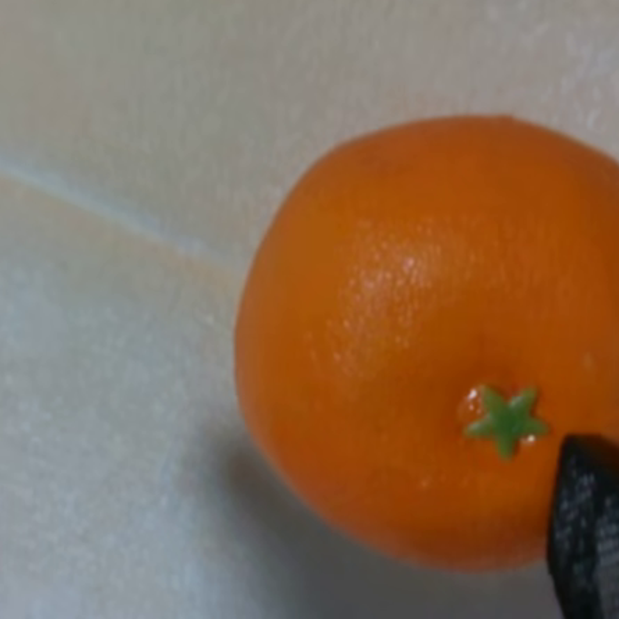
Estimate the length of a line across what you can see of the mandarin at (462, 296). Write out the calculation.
Physical span ≈ 6.7 cm
Edge pixels: (462, 117), (462, 568)
Span in the image = 568 - 117 = 451 px
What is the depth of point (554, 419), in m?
0.115
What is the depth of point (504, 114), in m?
0.161
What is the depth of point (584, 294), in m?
0.113
